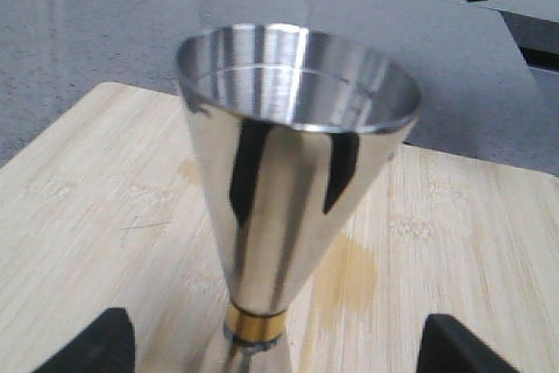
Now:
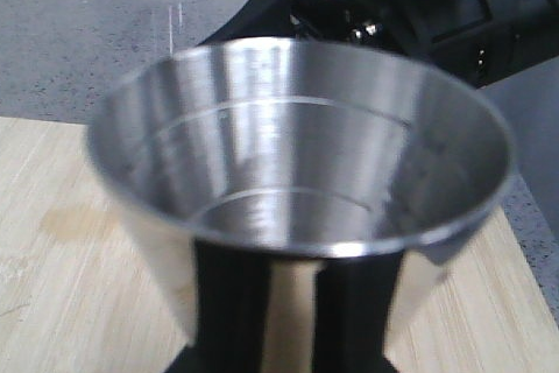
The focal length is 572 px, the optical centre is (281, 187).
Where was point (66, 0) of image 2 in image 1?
[192, 12]
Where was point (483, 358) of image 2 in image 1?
[554, 324]
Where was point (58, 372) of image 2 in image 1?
[194, 271]
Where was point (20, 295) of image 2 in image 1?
[163, 215]
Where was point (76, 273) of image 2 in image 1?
hidden
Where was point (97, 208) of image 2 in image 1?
hidden
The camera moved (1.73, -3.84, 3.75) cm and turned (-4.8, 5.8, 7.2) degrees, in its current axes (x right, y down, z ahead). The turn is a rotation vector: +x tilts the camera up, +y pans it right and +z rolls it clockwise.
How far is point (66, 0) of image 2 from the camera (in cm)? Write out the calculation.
Match in image 1: (192, 12)
Lens distortion: small
Corrected for the turn = (192, 12) rotated by (4.8, -5.8, -7.2) degrees = (102, -30)
Disparity in x = 102 − 66 = 36 px
Pixels from centre = 102 − 281 = -179 px
Depth = (focal length × move right − pixels from centre × move ahead) ÷ disparity = (572 × 1.73 − (-179) × 3.75) ÷ 36 = (989.56 − (-671.25)) ÷ 36 = 1660.81 ÷ 36 = 46.1 cm
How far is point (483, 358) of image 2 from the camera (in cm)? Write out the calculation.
Match in image 1: (554, 324)
Lens distortion: small
Corrected for the turn = (554, 324) rotated by (4.8, -5.8, -7.2) degrees = (494, 240)
Disparity in y = 240 − 358 = -118 px
Pixels from centre = 240 − 187 = 53 px
Depth = (focal length × move down − pixels from centre × move ahead) ÷ disparity = (572 × (-3.84) − 53 × 3.75) ÷ (-118) = (-2196.48 − 198.75) ÷ (-118) = -2395.23 ÷ (-118) = 20.3 cm
